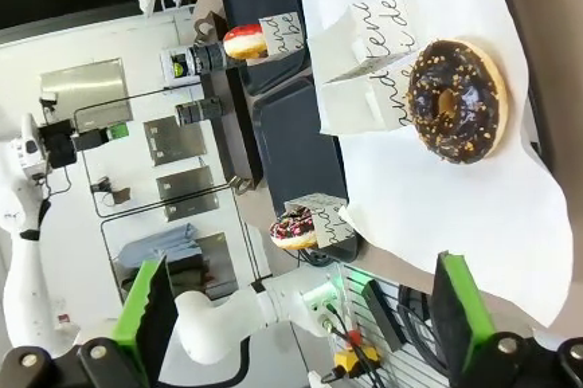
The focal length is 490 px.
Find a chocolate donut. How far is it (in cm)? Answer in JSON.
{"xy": [458, 101], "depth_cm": 34.8}
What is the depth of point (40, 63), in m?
2.85
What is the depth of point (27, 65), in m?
2.83
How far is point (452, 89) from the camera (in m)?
0.35
